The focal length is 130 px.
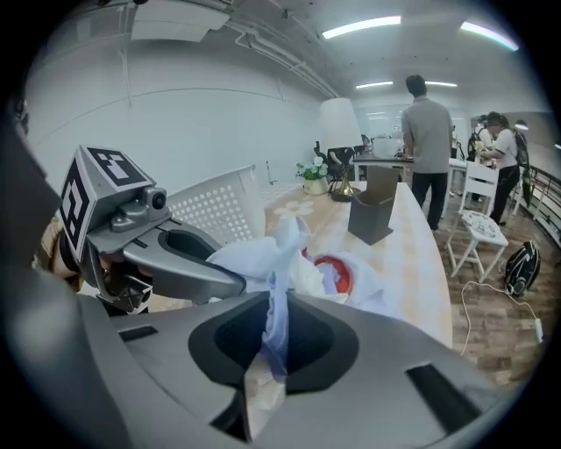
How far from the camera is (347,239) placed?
0.992 feet

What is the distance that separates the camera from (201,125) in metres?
1.202

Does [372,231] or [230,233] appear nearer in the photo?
[372,231]

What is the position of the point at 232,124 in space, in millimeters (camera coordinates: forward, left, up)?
(1492, 635, 1355)

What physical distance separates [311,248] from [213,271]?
0.831ft

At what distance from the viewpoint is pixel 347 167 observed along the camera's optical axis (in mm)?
462

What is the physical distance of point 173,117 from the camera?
0.950m

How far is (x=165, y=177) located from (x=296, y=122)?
9.249 ft

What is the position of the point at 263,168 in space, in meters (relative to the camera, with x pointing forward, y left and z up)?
(2.036, 0.262, 0.890)

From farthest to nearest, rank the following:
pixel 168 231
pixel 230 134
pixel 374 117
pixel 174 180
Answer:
pixel 374 117
pixel 230 134
pixel 174 180
pixel 168 231

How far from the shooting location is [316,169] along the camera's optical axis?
54.5 cm

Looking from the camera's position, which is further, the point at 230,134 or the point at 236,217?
the point at 230,134

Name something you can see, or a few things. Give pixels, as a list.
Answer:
- garment [281,254]

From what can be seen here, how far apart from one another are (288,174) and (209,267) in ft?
8.779

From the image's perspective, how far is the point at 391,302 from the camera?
149 mm

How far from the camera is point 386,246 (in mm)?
247

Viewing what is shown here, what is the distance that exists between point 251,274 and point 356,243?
269 mm

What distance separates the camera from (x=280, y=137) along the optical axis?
7.281 feet
